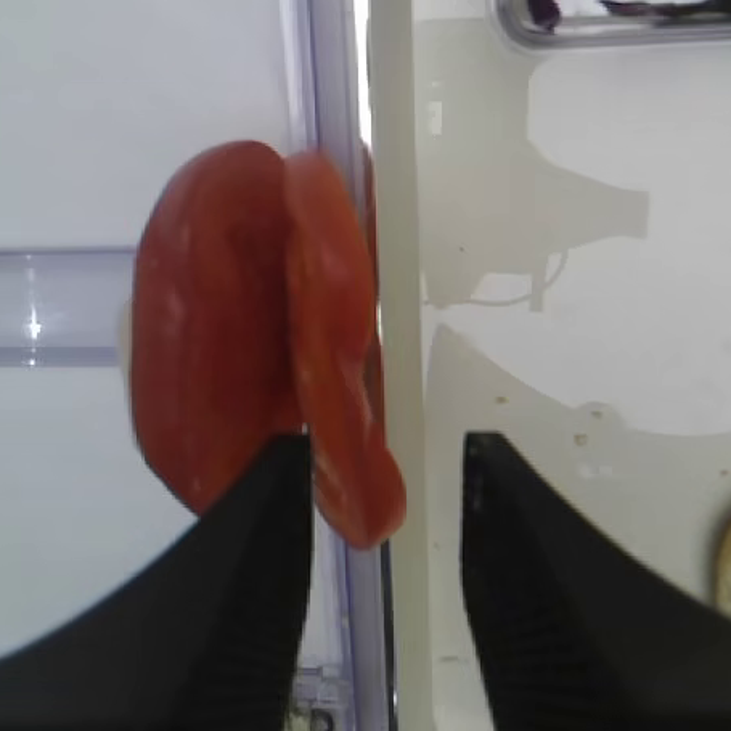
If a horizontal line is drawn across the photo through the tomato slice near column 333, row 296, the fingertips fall below it.
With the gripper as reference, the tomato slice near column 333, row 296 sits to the left.
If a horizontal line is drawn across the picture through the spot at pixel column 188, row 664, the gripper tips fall above it.
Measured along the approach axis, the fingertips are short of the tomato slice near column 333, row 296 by 3.7 cm.
